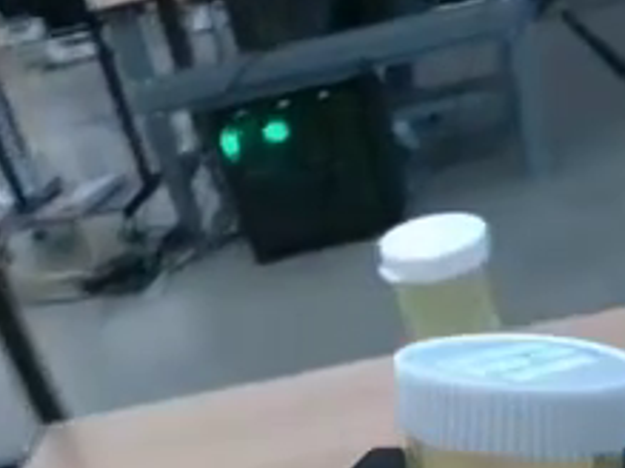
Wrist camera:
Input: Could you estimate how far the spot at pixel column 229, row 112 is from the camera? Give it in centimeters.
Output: Close to 273.4 cm.
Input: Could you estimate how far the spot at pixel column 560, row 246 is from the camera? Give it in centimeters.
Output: Close to 234.8 cm.
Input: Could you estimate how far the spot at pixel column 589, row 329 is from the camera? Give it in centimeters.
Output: Close to 28.2 cm.
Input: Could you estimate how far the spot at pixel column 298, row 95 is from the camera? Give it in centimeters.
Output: Close to 265.8 cm.
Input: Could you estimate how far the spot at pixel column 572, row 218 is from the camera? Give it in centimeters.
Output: Close to 248.3 cm.
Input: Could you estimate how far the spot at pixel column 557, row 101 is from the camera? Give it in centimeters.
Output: Close to 346.8 cm.
